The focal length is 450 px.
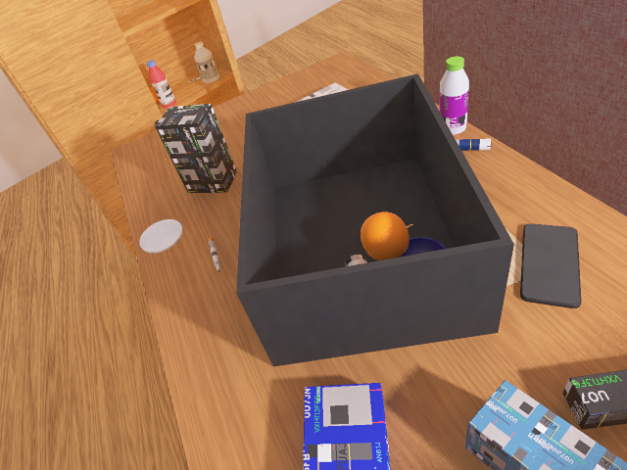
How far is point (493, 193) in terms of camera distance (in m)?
0.775

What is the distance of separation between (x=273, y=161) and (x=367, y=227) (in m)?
0.282

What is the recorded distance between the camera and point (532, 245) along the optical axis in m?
0.675

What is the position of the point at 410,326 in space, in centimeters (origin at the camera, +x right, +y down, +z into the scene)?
(12.2, 11.5, 57.2)

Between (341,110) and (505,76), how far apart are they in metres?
0.596

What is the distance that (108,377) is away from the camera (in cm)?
157.5

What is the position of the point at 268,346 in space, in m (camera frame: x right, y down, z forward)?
(-0.058, 0.145, 0.580)

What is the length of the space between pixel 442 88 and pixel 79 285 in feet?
5.758

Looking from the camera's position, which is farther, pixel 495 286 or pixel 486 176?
pixel 486 176

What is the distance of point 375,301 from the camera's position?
529 millimetres

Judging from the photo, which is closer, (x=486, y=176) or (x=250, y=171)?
(x=250, y=171)

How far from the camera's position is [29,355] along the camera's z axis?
171.0 centimetres

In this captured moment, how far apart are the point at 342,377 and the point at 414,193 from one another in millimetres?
366

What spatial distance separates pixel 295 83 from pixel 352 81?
157mm

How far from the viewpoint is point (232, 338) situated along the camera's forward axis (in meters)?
0.663

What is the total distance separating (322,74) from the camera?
1.200 meters

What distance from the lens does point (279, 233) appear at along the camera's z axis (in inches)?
31.42

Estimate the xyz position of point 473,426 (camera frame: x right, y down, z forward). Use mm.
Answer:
(159, 190, 457)

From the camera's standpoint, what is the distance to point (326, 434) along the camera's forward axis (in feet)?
1.653

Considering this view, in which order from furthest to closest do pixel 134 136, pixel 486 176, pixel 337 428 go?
pixel 134 136 → pixel 486 176 → pixel 337 428

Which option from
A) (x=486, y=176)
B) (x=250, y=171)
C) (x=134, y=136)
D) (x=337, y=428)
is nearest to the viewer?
(x=337, y=428)

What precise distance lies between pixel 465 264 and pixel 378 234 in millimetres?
161
